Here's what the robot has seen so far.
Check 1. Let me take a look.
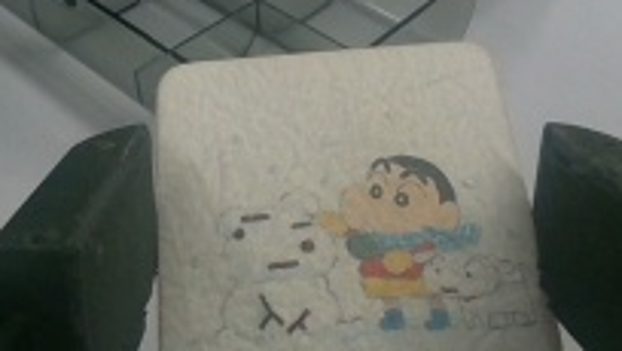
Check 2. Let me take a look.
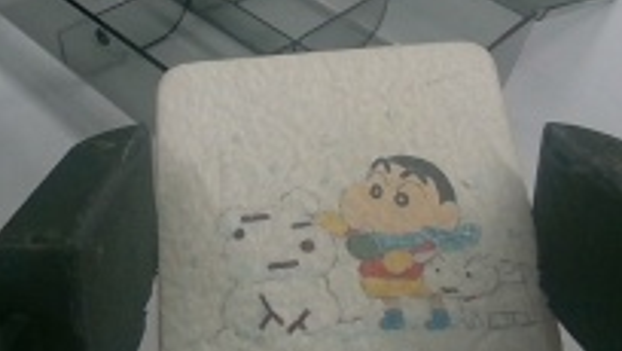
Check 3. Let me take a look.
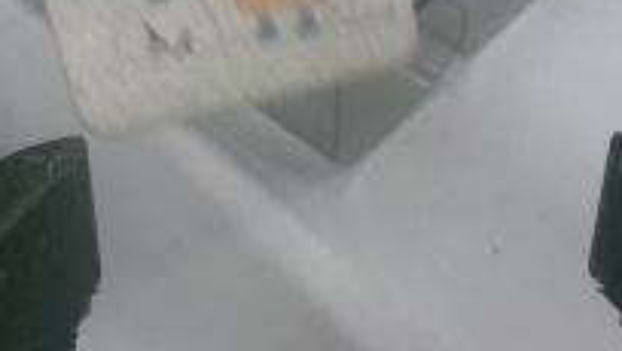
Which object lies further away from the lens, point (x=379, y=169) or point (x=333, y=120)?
point (x=379, y=169)
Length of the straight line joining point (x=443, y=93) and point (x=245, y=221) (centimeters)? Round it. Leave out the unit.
8
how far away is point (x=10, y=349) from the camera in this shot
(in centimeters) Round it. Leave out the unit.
7
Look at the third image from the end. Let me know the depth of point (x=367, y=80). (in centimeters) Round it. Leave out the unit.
10
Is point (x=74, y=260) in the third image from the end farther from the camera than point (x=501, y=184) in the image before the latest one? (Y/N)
N.
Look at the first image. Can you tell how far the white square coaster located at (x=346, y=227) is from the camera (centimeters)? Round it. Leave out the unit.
9
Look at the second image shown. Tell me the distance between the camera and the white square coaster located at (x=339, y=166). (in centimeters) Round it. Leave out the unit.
9
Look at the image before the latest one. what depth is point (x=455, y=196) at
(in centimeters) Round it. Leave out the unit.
9
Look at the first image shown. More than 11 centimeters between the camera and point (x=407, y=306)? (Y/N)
N.
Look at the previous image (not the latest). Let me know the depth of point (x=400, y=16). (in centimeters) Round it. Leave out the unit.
28
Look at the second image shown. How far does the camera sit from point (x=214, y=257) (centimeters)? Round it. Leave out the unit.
9
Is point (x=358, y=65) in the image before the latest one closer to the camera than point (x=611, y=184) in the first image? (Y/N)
N.
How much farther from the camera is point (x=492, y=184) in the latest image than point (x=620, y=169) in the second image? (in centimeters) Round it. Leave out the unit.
11
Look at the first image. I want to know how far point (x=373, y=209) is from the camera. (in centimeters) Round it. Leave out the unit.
9
